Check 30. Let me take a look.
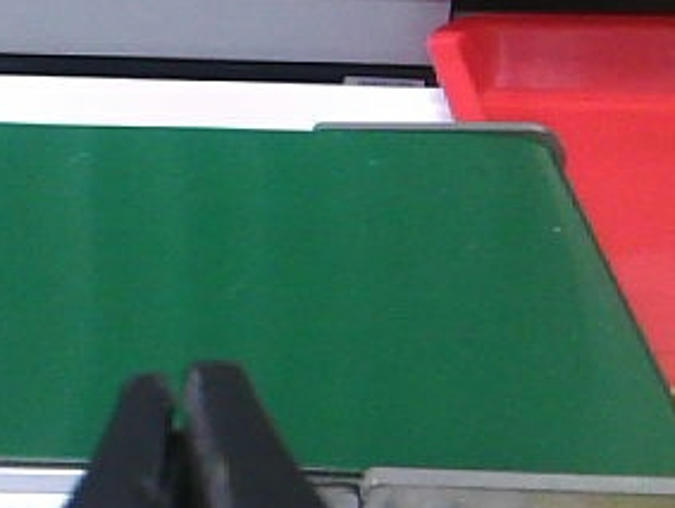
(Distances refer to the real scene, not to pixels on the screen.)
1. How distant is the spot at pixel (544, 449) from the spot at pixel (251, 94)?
About 31.4 centimetres apart.
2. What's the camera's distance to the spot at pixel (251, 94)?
Approximately 54.9 centimetres.
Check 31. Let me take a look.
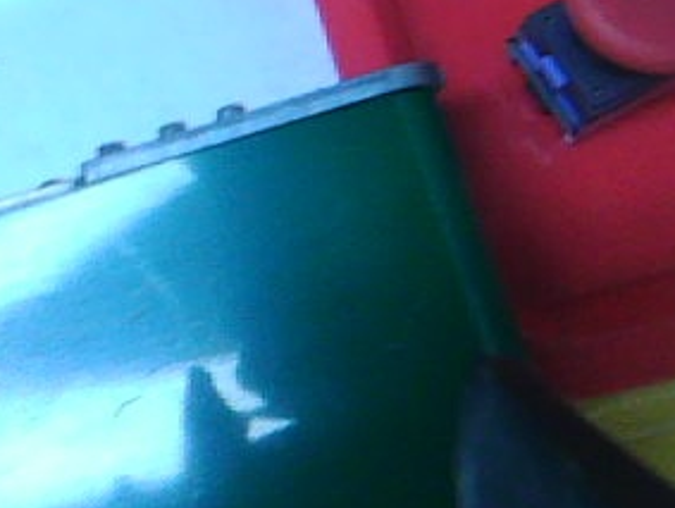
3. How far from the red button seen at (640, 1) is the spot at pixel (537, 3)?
The distance is about 8.0 centimetres.
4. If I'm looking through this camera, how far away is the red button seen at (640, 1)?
24.3 centimetres, roughly.
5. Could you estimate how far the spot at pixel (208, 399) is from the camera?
Maybe 24.3 centimetres.
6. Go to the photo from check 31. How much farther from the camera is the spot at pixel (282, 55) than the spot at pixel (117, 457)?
It's 8.0 centimetres farther away.
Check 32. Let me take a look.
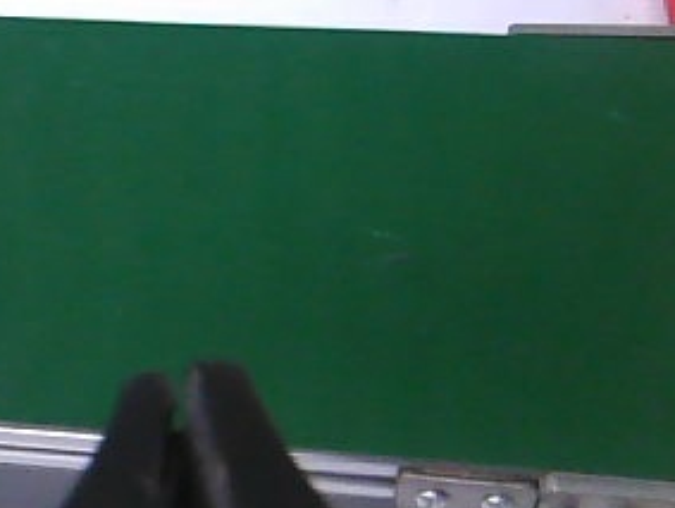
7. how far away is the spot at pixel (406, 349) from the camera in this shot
About 31.5 centimetres from the camera.
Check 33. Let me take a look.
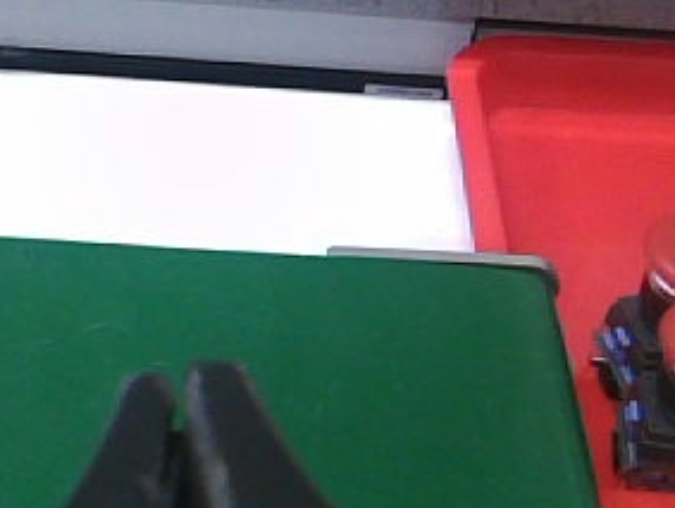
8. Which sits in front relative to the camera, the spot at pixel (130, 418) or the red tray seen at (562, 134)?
The closer one is the spot at pixel (130, 418).
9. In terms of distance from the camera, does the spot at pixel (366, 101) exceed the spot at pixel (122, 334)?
yes
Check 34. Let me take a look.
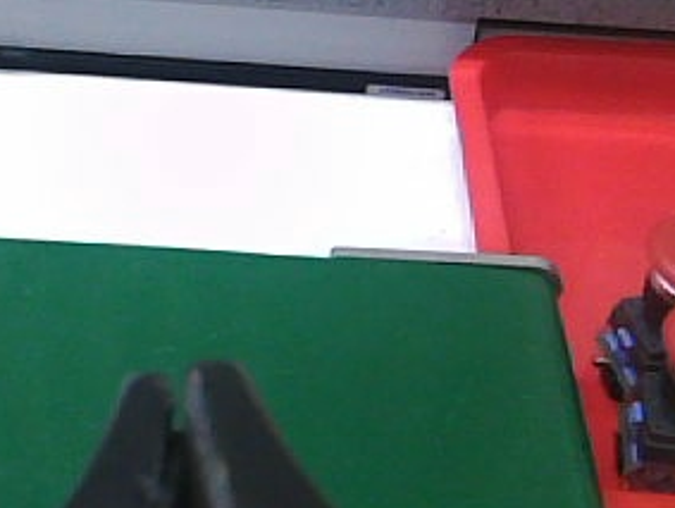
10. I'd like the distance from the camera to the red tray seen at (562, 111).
I'd estimate 57.7 centimetres.
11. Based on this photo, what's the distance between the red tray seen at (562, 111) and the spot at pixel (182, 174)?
Looks like 18.5 centimetres.
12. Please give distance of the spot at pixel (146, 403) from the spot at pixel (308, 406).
Somewhere around 26.8 centimetres.
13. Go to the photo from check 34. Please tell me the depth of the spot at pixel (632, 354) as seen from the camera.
It's 44.5 centimetres away.
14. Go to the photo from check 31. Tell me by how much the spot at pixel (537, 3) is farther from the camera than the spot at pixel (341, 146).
It's 7.4 centimetres farther away.
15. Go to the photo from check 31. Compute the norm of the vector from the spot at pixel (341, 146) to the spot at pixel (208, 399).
Somewhere around 5.9 centimetres.
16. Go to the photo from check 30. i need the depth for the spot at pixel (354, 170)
36.1 centimetres, roughly.
